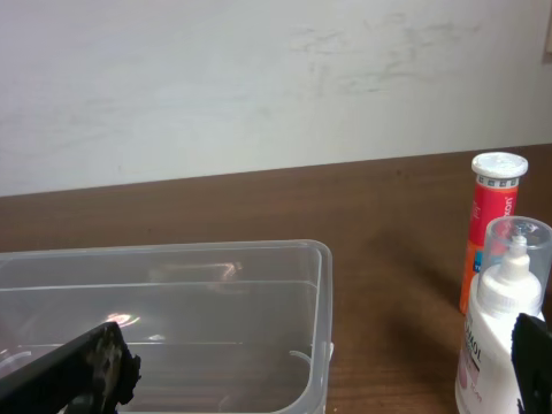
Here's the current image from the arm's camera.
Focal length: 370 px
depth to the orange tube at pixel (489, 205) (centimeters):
24.8
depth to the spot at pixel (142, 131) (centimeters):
63.6
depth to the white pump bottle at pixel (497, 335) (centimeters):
17.4
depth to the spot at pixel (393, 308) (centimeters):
32.5
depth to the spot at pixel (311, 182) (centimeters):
57.5
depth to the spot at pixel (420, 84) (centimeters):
54.6
